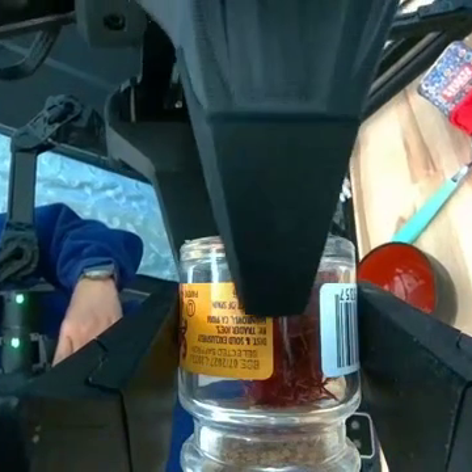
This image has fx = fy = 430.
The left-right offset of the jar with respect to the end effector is 0.004 m to the left.
